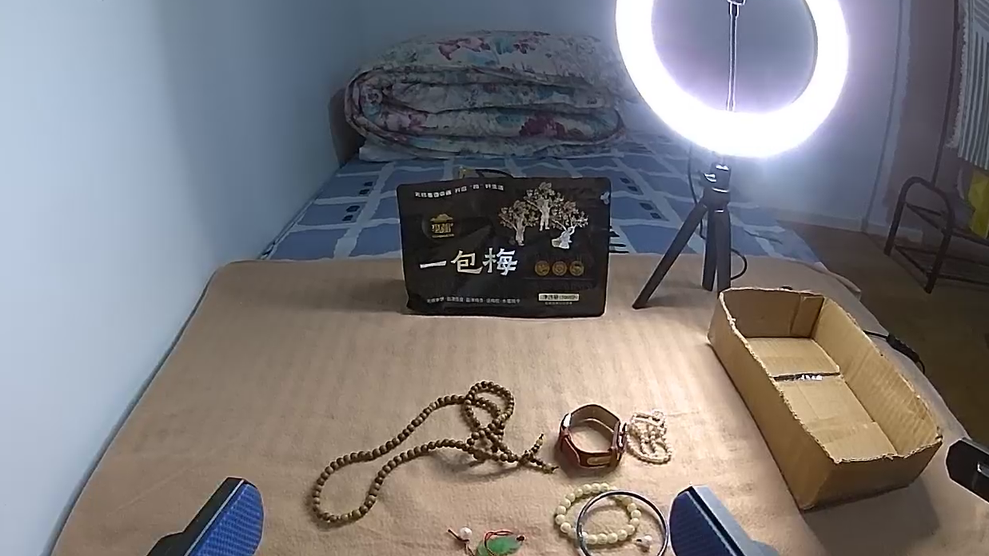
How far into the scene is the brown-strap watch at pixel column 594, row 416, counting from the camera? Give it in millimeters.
423 mm
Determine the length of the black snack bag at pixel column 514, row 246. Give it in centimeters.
23 cm
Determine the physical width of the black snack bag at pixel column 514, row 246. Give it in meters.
0.16 m
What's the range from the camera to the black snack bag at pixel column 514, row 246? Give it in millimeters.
548 mm
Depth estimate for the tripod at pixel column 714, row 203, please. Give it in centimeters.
48 cm
